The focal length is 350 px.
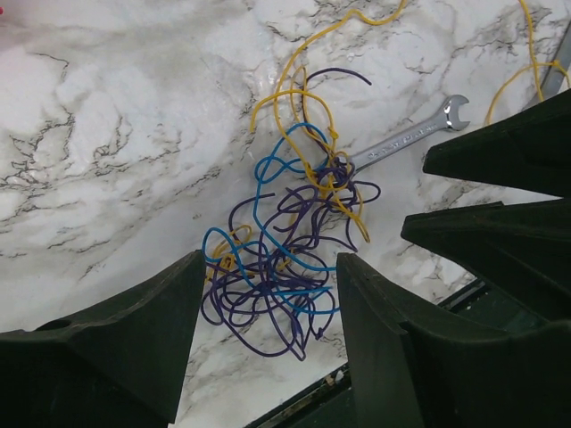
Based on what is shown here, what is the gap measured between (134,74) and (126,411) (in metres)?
0.177

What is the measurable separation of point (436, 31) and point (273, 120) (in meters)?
0.159

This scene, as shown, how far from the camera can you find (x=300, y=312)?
0.246 m

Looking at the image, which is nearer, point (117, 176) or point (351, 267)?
point (351, 267)

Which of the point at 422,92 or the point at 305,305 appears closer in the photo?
the point at 305,305

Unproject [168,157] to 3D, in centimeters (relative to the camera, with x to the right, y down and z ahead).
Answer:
(-7.0, -3.6, 20.4)

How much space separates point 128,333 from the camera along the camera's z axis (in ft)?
0.237

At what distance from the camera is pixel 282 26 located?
0.223 m

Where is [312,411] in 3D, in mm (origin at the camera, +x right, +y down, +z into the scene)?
(19, 146, 261)

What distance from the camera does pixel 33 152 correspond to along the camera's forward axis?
177 mm

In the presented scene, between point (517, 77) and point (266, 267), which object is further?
point (517, 77)

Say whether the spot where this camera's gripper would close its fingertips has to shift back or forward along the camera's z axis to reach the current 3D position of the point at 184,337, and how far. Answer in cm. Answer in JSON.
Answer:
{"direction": "back", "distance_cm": 3.9}

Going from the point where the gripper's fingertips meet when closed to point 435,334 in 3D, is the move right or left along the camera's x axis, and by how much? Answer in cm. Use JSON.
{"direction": "right", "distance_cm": 3.1}

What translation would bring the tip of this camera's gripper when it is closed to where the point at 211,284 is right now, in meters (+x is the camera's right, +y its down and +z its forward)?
(-0.042, 0.023, 0.071)

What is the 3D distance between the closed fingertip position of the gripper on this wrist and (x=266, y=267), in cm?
8.4

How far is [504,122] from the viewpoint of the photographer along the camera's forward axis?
0.160 meters

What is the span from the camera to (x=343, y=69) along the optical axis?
244 mm

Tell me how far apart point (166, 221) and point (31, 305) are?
0.267ft

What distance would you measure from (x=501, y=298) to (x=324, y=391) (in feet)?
0.662

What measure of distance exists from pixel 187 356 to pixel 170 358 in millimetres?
18

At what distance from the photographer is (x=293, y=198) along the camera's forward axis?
0.779ft

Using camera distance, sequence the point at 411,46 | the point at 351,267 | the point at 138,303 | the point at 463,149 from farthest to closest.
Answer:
the point at 411,46 > the point at 463,149 > the point at 351,267 > the point at 138,303

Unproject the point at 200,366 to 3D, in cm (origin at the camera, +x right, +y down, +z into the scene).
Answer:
(-5.6, 9.6, 22.4)

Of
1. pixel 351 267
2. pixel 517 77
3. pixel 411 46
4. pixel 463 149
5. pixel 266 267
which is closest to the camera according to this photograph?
pixel 351 267

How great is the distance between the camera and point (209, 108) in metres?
0.210

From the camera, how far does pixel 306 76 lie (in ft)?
0.764
